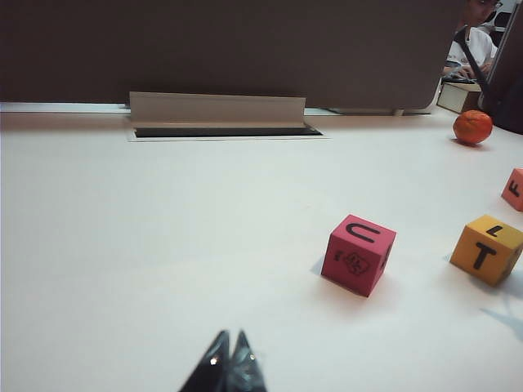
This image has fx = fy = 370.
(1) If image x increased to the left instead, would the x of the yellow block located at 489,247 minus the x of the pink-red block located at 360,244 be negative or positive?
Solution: Negative.
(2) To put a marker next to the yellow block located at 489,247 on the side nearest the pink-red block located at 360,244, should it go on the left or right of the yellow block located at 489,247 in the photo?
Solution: Left.
